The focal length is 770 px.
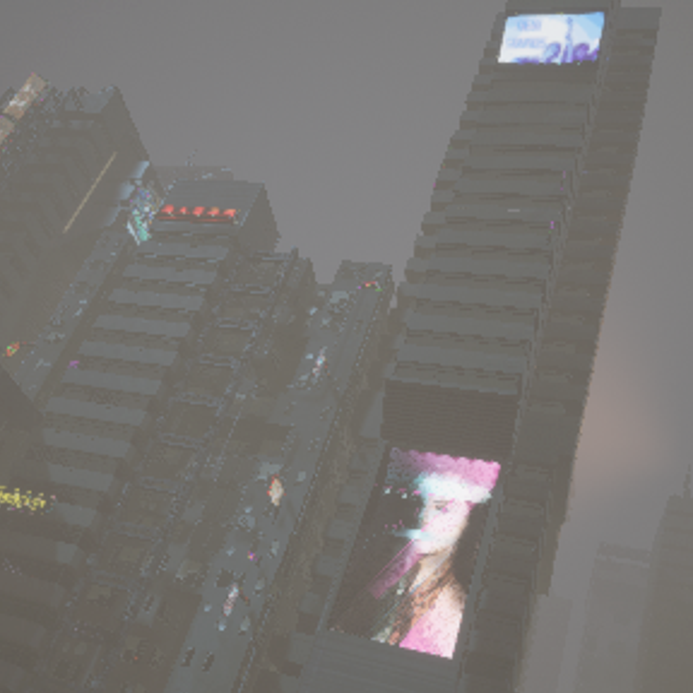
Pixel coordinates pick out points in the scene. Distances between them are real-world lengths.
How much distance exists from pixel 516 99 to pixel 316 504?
4031 centimetres

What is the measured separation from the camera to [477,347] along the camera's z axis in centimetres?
5606

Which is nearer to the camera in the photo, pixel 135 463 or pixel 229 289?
pixel 135 463

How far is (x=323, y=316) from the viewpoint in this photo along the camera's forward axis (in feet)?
220

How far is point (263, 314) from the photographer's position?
214ft

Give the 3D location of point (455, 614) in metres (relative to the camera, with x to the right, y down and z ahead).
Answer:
(9.68, 23.81, 65.29)

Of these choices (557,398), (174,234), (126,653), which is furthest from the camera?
(174,234)

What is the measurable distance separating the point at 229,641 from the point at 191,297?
30323mm

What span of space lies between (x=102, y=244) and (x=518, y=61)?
4155cm

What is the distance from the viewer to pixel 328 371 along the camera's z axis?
61787 millimetres

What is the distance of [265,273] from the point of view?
72.2 m

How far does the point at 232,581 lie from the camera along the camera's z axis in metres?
47.4

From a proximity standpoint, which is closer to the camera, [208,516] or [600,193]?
[208,516]

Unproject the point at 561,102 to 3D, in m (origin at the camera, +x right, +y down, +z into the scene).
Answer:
(18.29, -20.00, 72.66)

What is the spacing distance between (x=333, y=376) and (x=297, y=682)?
80.7 ft

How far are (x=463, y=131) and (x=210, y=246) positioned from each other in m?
28.9

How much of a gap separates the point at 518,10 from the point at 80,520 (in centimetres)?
5902

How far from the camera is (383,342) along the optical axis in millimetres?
65864

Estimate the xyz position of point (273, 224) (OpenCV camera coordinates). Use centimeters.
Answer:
(-727, -1100, 7837)

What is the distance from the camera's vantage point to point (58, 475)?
56574 millimetres

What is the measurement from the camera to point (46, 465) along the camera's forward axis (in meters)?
57.4

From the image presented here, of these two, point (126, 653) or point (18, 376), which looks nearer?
point (126, 653)

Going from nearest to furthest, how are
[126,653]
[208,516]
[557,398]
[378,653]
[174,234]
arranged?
[378,653] → [126,653] → [208,516] → [557,398] → [174,234]
